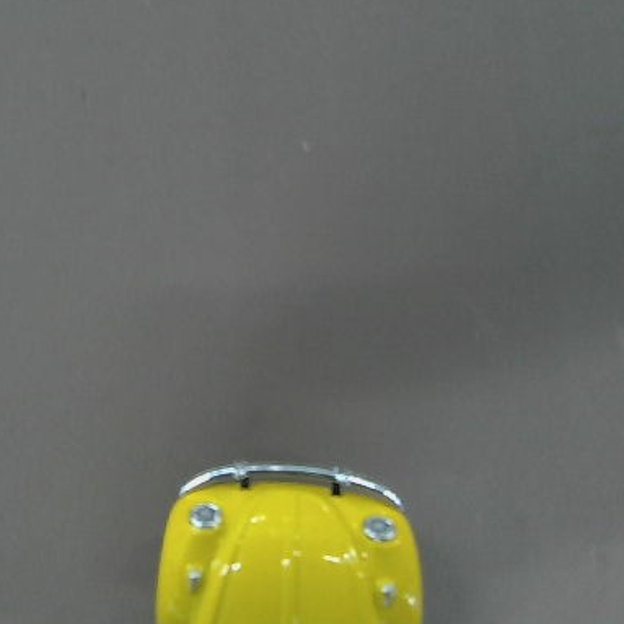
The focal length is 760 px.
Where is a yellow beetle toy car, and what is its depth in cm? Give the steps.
Pixel: (287, 559)
Opposite edges: (162, 558), (417, 558)
Apparent span = 417 - 162 = 255 px
Real span ≈ 4.5 cm
Depth = focal length * real span / apparent span = 760 * 4.5 / 255 = 13.4 cm
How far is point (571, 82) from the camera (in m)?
0.20
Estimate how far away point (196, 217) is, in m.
0.18
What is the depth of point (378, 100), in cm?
19.6
